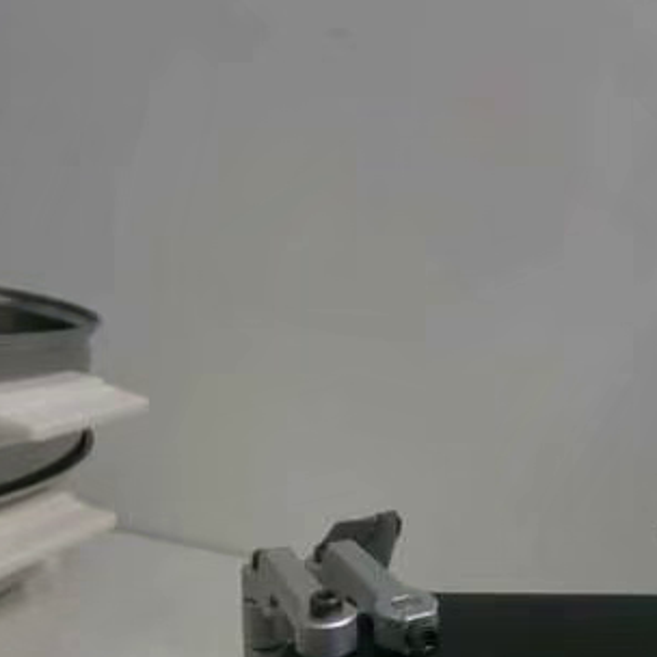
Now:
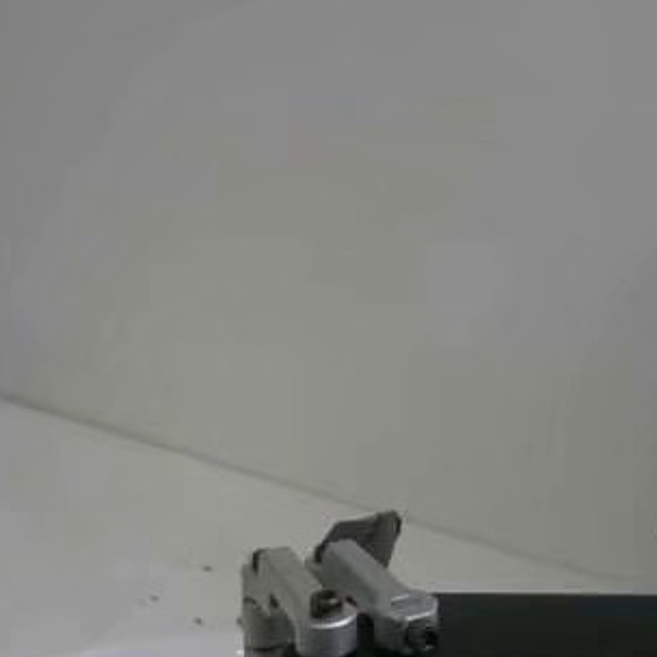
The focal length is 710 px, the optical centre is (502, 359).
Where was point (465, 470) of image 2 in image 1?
[561, 552]
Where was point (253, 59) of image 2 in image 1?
[326, 203]
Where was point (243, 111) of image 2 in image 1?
[321, 249]
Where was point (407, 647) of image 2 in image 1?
on the gripper
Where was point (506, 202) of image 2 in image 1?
[569, 300]
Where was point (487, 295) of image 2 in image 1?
[562, 387]
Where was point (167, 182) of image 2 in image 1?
[260, 320]
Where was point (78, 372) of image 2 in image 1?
[196, 501]
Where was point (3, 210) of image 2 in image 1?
[118, 363]
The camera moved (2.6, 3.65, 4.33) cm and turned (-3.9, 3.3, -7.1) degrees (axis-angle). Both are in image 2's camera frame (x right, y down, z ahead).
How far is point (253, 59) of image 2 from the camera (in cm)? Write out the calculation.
Same point in image 1: (326, 203)
Lens distortion: small
Corrected for the turn = (326, 203) rotated by (3.9, -3.3, 7.1) degrees = (303, 125)
Shift in y = 125 - 59 = 66 px
Pixels from centre = 125 - 359 = -234 px
Depth = (focal length * move down - pixels from centre * move ahead) / shift = (710 * 3.65 - (-234) * 4.33) / 66 = (2591.5 - (-1013.22)) / 66 = 3604.72 / 66 = 54.6 cm
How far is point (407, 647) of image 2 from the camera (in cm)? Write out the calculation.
Same point in image 1: it moves with the camera, so can't triangulate
Depth: about 14.1 cm
